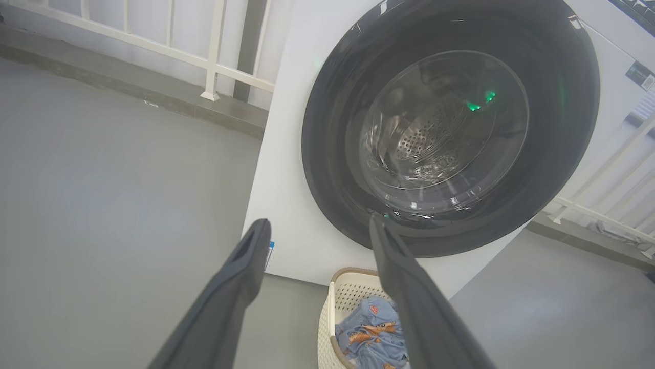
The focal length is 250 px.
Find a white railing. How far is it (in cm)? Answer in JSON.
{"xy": [124, 35], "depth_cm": 98.5}
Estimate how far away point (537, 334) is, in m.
0.78
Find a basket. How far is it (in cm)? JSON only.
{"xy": [355, 286], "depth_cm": 59.1}
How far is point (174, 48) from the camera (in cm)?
102.9
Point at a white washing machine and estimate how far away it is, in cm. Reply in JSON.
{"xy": [446, 98], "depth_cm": 42.9}
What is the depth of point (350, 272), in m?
0.57
